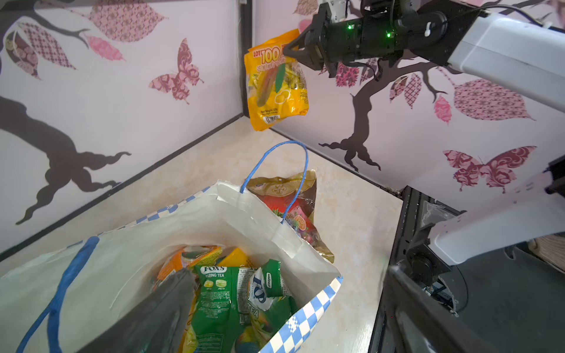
For alignment with the yellow-orange packet at 277,94, the direction of travel is left.
The sideways correction needed to align the end effector with the green packet at 271,302 is 19 mm left.
Looking down the gripper's axis, the fingertips are behind the yellow-orange packet at 277,94 by 366 mm.
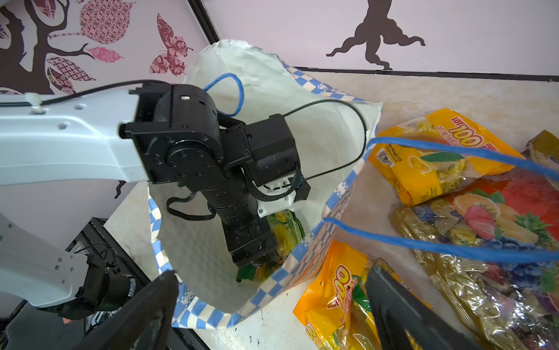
For alignment with the green packet at 286,226, the direction of travel is right.
The sideways correction needed to align the end effector with the yellow-orange packet at 426,174 is 240 mm right.
Looking down the gripper's axis, the fingertips are behind the blue-checked paper bag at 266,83 by 257 mm.
